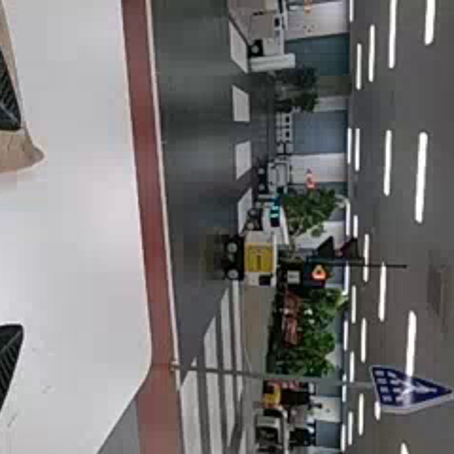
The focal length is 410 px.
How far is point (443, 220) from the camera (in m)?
4.970
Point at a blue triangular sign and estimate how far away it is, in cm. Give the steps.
Pixel: (407, 394)
Edges: (375, 389), (453, 389)
Span in the image = 453 - 375 = 78 px
Real span: about 52.5 cm
Depth = focal length * real span / span in the image = 410 * 52.5 / 78 = 276.0 cm
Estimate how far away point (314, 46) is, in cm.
1300.3
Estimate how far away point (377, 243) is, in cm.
912.6
